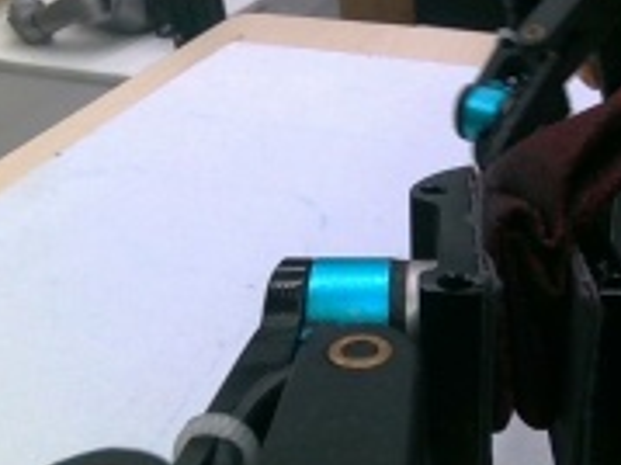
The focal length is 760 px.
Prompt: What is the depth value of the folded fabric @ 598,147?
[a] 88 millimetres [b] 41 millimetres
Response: a

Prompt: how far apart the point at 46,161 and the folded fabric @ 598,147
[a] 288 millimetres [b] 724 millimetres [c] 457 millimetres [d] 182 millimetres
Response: c

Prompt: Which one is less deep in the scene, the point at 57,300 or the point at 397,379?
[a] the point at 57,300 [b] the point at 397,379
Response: b

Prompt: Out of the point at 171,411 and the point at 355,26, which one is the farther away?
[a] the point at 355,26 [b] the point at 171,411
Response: a

